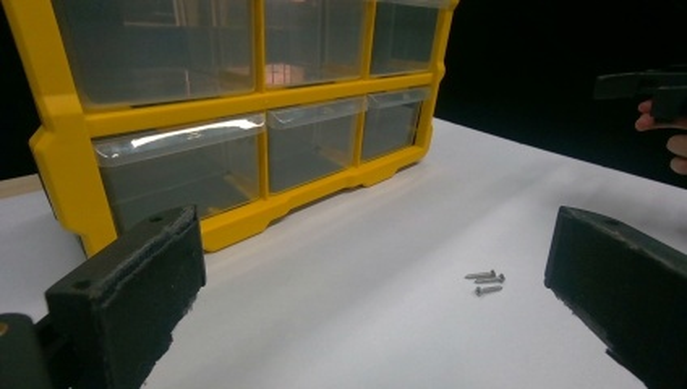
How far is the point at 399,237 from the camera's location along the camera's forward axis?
327mm

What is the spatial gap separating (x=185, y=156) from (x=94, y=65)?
0.077 m

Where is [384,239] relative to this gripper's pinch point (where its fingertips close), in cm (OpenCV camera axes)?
(2.9, 3.3, 21.0)

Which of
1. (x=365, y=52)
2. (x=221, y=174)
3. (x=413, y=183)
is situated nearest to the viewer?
(x=221, y=174)

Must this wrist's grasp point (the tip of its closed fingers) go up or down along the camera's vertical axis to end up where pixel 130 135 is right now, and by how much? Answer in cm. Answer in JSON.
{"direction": "up", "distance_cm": 4.4}

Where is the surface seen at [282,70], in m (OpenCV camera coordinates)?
(-0.048, -0.100, 0.281)

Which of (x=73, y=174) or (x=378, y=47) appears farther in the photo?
(x=378, y=47)

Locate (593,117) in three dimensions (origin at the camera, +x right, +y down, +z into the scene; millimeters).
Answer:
(395, -122, 550)

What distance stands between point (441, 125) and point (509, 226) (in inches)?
12.69

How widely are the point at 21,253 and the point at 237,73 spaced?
216 mm

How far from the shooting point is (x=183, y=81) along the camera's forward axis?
0.756 ft

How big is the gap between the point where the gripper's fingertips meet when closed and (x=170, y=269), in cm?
6.2

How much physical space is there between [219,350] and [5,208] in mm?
268

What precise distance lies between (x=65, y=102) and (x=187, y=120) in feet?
0.218

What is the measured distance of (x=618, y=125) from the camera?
1.742ft

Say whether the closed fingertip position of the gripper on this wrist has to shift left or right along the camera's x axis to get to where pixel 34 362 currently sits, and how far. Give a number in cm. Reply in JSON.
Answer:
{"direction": "left", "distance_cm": 5.1}

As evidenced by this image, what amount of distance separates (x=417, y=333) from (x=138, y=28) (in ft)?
0.830

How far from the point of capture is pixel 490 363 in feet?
0.713

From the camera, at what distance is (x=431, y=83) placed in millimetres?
429

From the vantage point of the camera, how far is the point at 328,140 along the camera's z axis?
13.77 inches

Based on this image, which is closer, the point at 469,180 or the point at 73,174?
the point at 73,174

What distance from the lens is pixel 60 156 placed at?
18.7 cm

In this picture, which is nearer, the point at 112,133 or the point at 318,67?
the point at 112,133

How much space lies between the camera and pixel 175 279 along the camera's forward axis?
0.074m

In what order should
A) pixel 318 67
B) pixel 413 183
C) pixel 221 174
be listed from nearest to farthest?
pixel 221 174 < pixel 318 67 < pixel 413 183

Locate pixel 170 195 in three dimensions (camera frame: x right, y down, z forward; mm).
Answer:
(-126, 0, 256)

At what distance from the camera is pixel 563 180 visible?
0.464 metres
